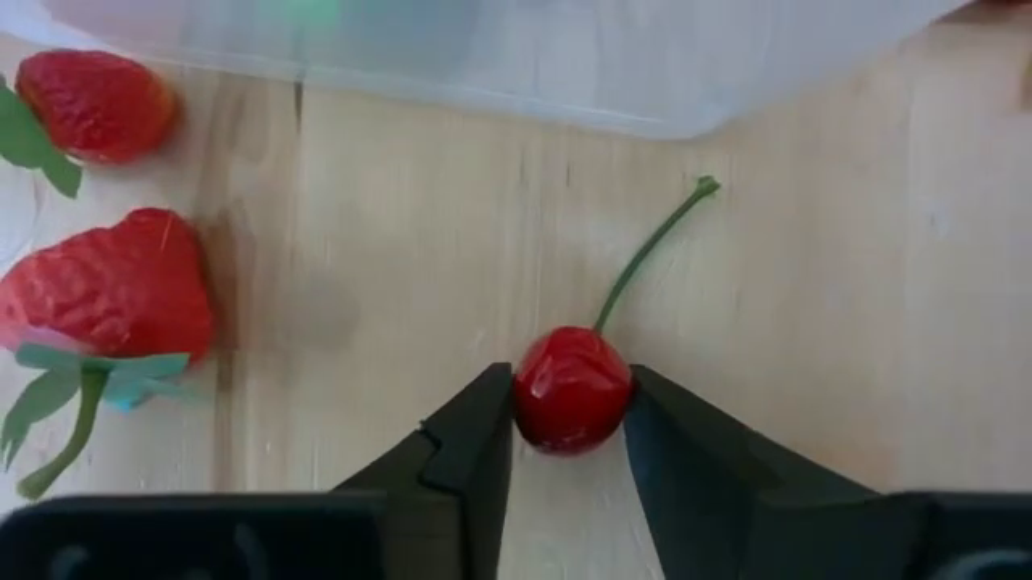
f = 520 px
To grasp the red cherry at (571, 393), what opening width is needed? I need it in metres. 0.022 metres
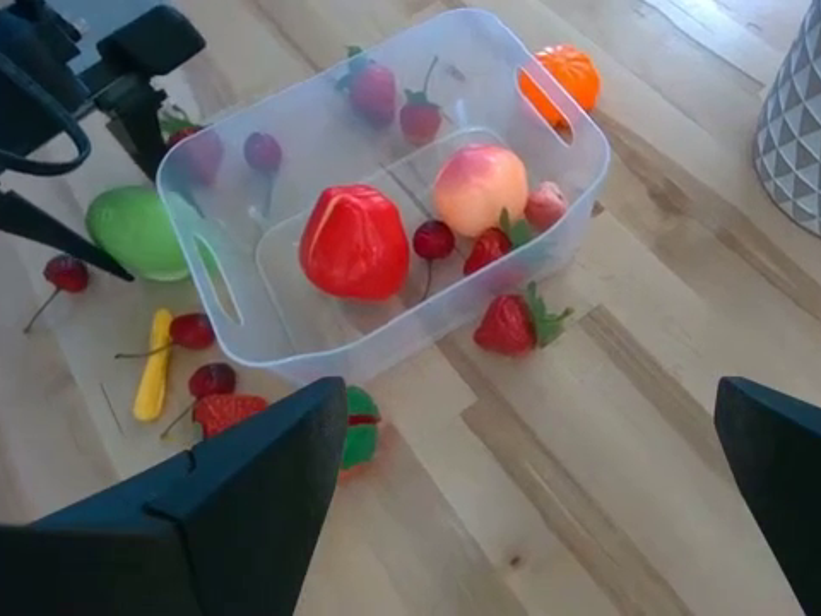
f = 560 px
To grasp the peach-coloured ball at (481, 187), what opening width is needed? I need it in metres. 0.055 metres
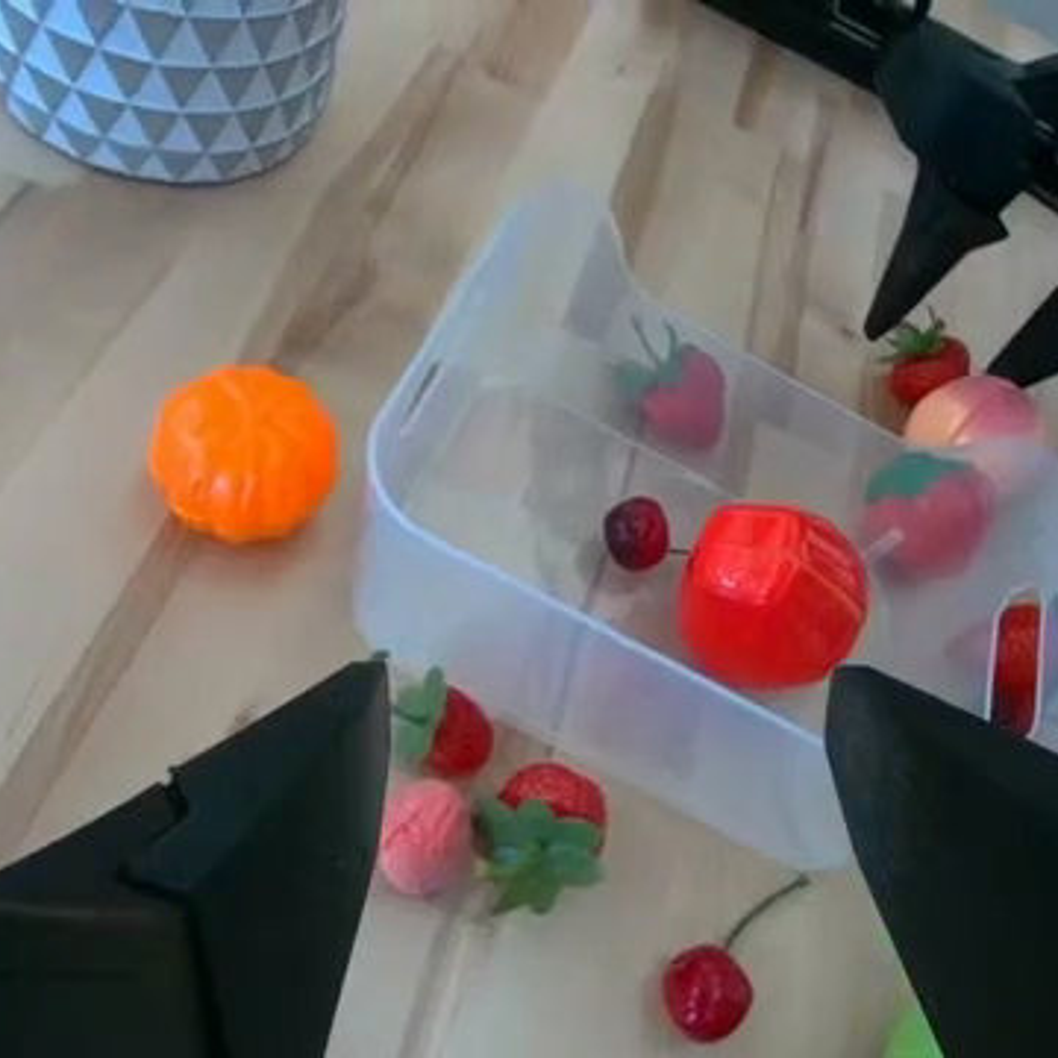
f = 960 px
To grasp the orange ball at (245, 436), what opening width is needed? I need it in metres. 0.051 metres
